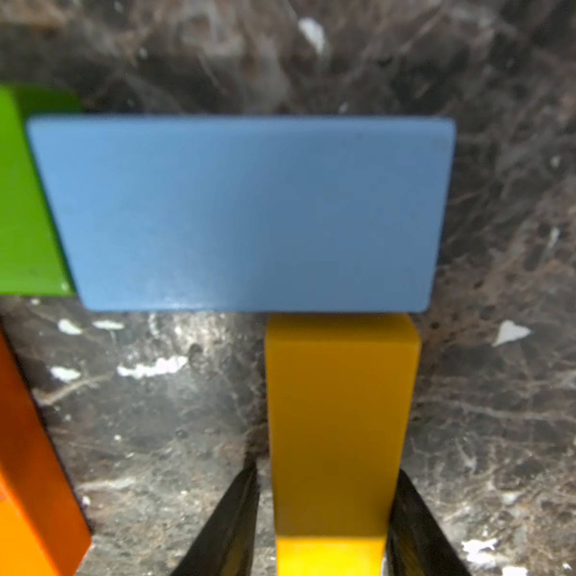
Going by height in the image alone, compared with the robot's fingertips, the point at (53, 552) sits lower.
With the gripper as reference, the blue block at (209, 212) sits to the left.
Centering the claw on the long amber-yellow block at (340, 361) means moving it 0.4 cm to the right and 5.1 cm up.
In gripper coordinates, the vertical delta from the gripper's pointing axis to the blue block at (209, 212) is 7.6 cm up.
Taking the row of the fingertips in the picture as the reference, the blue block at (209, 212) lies above it.
